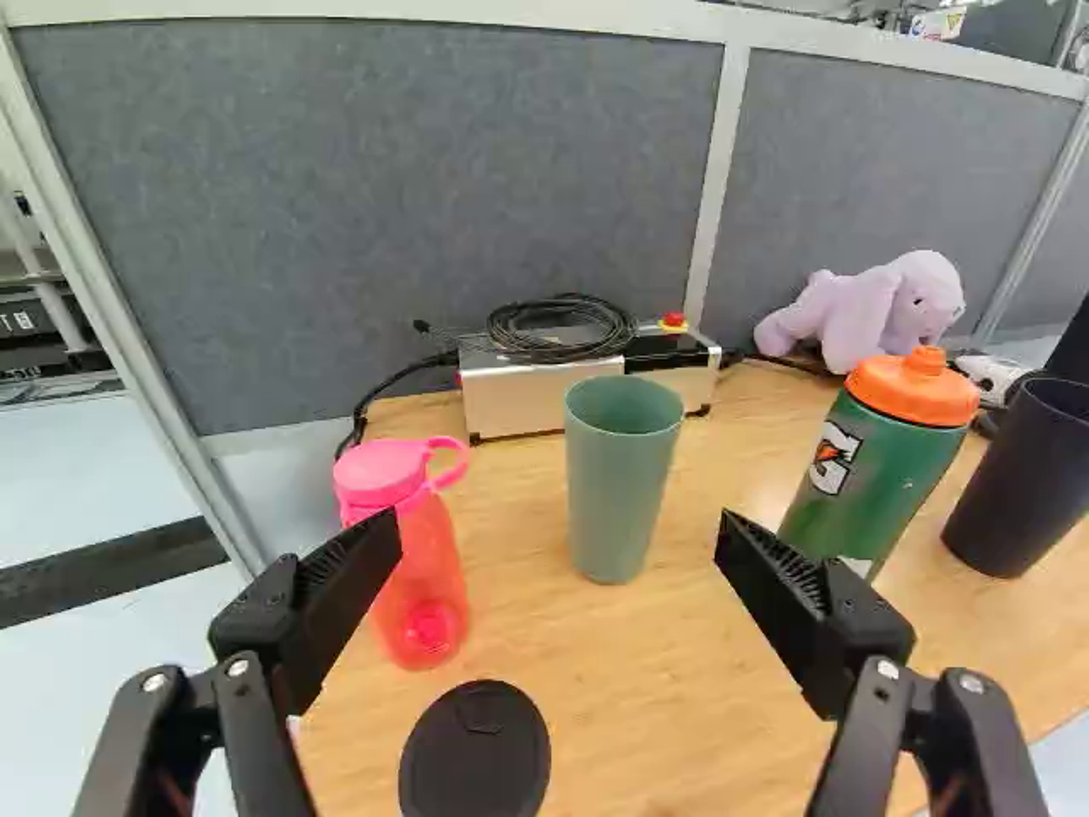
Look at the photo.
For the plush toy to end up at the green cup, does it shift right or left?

left

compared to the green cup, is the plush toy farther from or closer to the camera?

farther

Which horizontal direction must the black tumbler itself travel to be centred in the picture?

left

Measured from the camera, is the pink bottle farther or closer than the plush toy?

closer

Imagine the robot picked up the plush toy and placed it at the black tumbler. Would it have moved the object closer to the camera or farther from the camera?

closer

